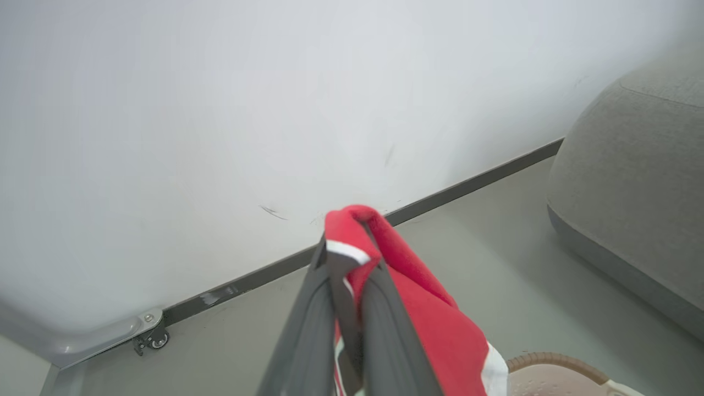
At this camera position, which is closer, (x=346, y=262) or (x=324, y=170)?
(x=346, y=262)

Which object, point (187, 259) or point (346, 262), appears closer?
point (346, 262)

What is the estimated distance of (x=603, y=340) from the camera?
42.4 centimetres

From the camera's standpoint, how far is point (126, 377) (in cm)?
52.0

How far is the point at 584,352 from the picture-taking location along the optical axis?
1.369 feet

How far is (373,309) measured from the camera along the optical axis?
0.220 feet

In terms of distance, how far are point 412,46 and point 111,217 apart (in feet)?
2.002

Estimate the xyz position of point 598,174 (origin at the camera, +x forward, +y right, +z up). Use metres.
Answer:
(0.389, 0.374, 0.052)

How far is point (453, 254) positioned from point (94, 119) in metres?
0.697

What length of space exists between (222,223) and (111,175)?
0.191m

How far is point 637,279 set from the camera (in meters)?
0.400

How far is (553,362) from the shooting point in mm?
279

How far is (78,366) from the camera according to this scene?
544mm

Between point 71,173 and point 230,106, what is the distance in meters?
0.264

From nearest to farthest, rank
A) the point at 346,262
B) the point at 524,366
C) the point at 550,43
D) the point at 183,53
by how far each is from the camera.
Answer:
1. the point at 346,262
2. the point at 524,366
3. the point at 183,53
4. the point at 550,43

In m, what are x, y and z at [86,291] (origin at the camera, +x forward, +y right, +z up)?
(0.491, -0.518, -0.162)

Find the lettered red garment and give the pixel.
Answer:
(434,324)

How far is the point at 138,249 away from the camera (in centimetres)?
48.9

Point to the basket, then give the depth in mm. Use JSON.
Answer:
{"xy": [555, 359], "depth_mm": 277}
